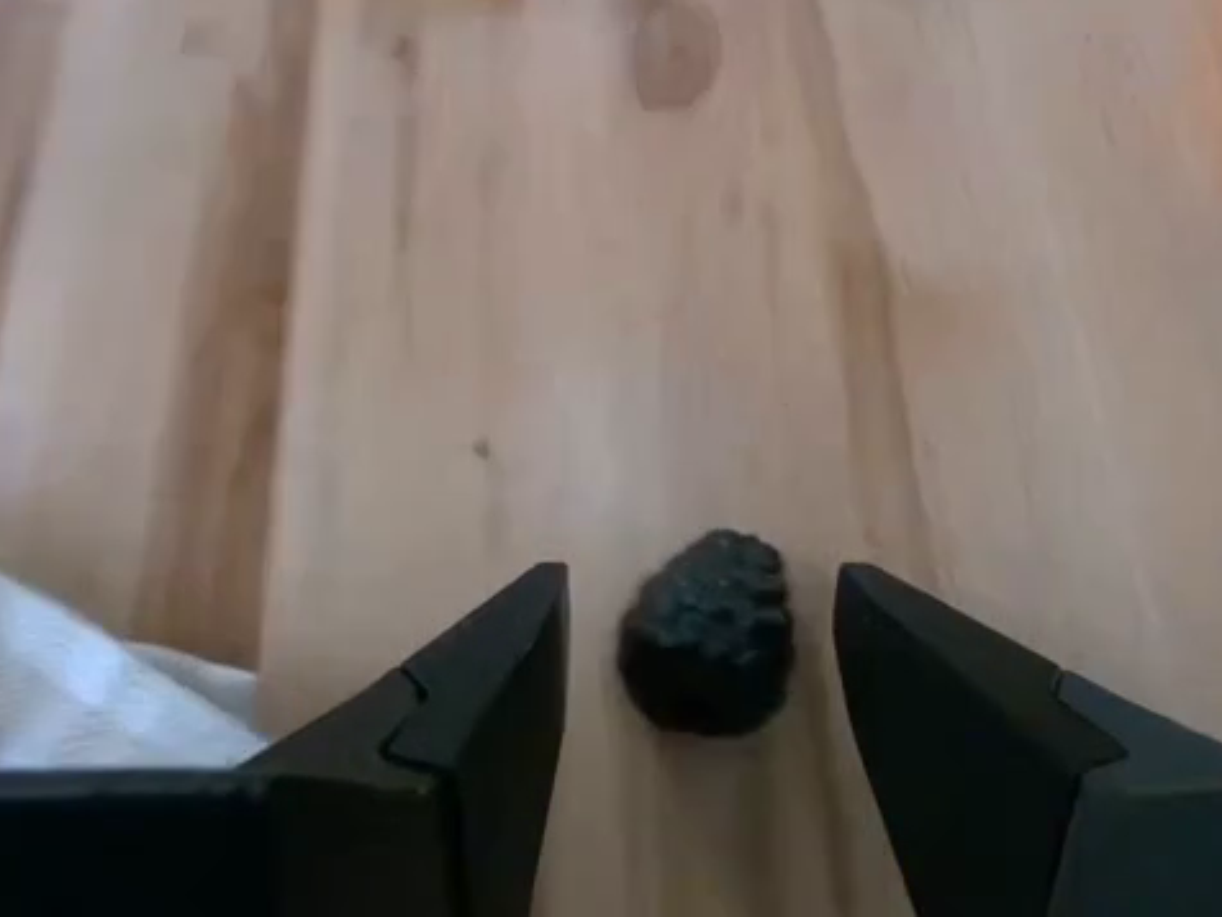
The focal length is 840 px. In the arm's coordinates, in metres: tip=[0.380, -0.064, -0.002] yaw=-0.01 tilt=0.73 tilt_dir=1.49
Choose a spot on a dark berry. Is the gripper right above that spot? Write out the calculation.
Dark berry: pixel (709, 633)
Going straight down, the gripper lands at: (718, 607)
Error right in the picture: about -0.001 m
Error up in the picture: about -0.003 m
Picture right, in the arm's axes = (cos(yaw), sin(yaw)) = (cos(-0.01), sin(-0.01)) = (1.000, -0.010)
Picture up, in the arm's axes = (-sin(yaw), cos(yaw)) = (0.010, 1.000)
Move = error right * picture right + error up * picture up = -0.001 * (1.000, -0.010) + (-0.003) * (0.010, 1.000) = (-0.001, -0.003) m
New position = tip + move = (0.380, -0.064) + (-0.001, -0.003) = (0.379, -0.067) m
Distance to move = sqrt((-0.001)^2 + (-0.003)^2) = 0.003 m
Lined up (within 0.02 m)? 0.003 < 0.02, so yes
